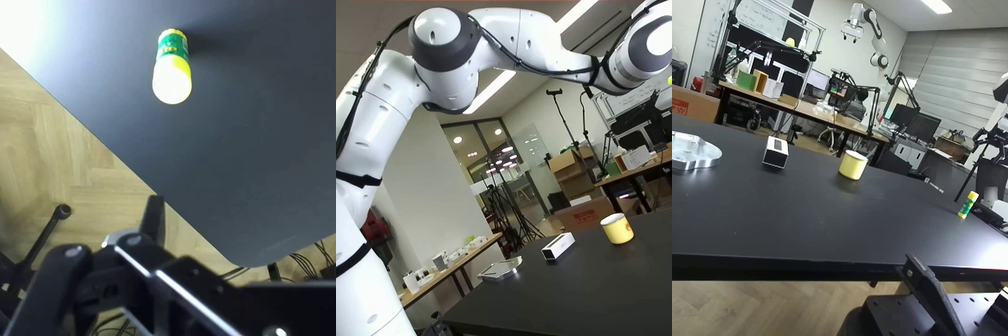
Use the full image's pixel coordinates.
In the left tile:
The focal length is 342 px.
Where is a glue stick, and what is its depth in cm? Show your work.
Pixel: (171, 68)
Opposite edges: (154, 66), (189, 66)
Size in pixels = 189 - 154 = 35 px
Real size ~ 2.8 cm
Depth = focal length * real size / size in pixels = 342 * 2.8 / 35 = 27.4 cm
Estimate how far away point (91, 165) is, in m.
1.35
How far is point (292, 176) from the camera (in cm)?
47.6
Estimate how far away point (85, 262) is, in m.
0.10
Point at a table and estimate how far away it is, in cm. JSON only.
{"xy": [291, 154], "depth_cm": 45.3}
